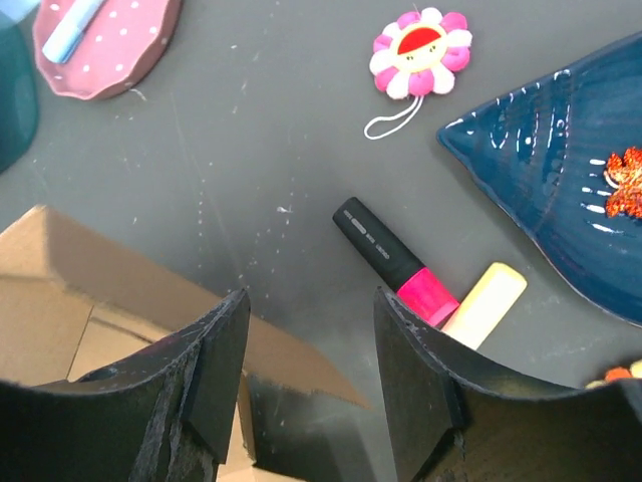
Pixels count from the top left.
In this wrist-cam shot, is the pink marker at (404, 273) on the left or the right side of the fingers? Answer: right
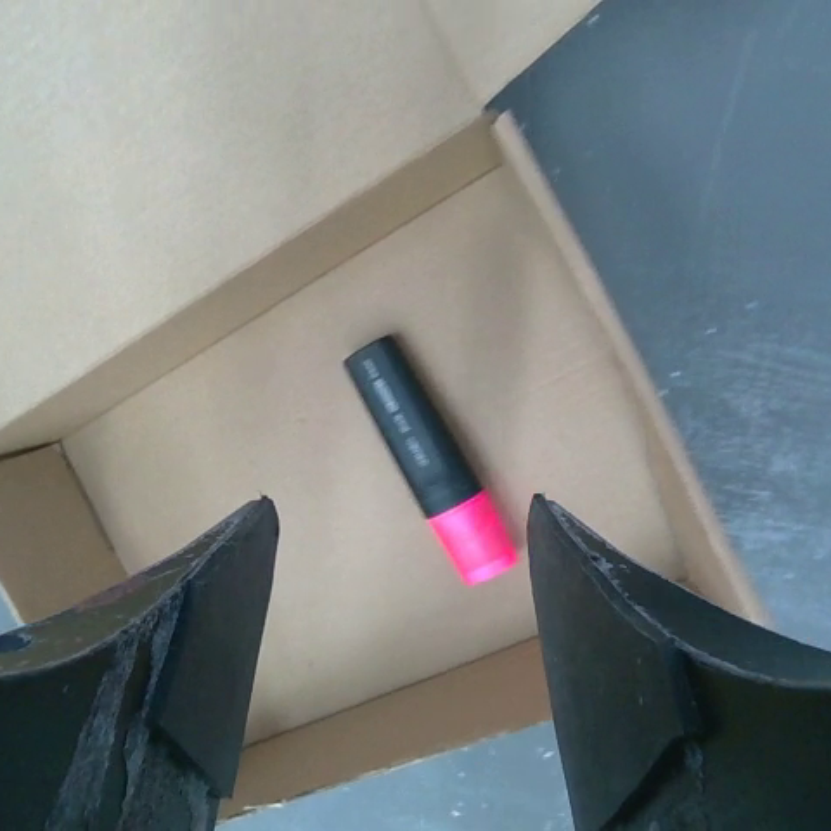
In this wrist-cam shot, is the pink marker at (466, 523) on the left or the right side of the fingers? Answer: right
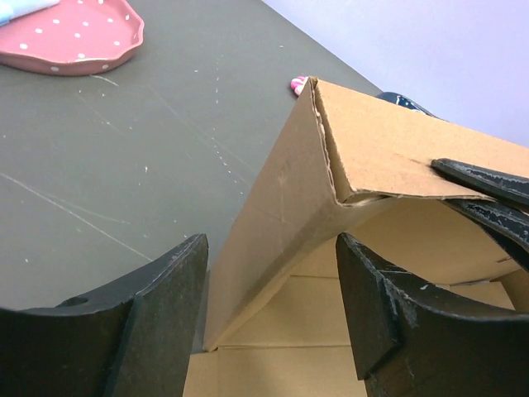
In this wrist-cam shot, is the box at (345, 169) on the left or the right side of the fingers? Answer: right
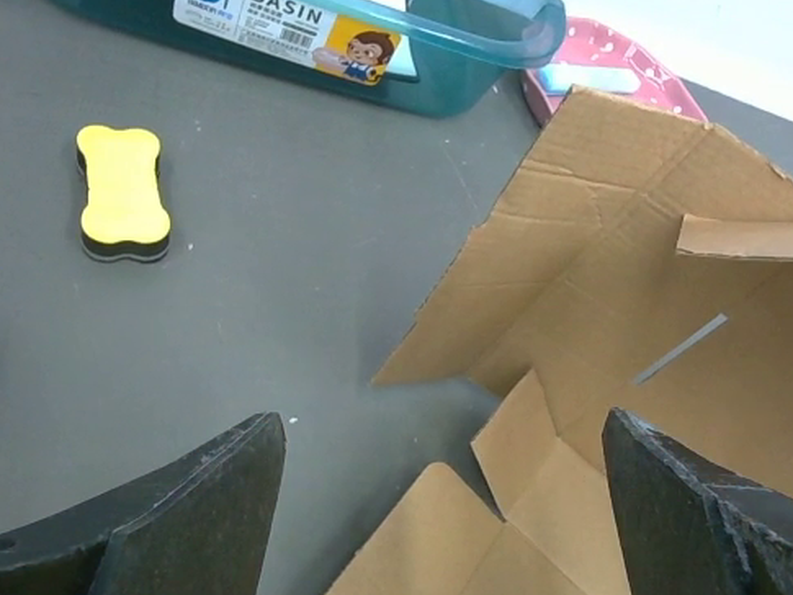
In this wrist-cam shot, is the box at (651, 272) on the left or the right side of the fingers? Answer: right
